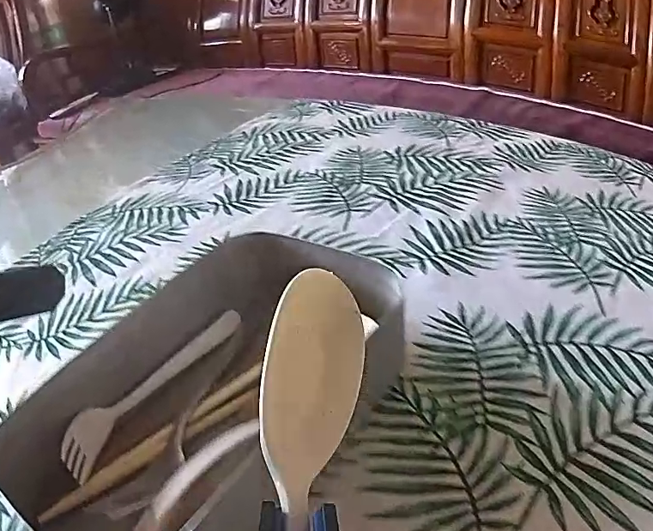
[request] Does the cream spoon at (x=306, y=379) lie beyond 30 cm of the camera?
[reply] No
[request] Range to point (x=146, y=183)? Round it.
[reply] 57 cm
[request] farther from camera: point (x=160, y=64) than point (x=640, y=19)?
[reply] Yes
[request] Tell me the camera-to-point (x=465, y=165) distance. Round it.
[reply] 51 cm
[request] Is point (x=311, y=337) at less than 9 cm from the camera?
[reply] No
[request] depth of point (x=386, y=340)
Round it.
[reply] 25 cm
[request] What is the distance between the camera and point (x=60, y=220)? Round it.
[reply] 53 cm
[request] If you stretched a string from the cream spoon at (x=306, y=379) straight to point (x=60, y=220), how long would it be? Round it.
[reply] 49 cm
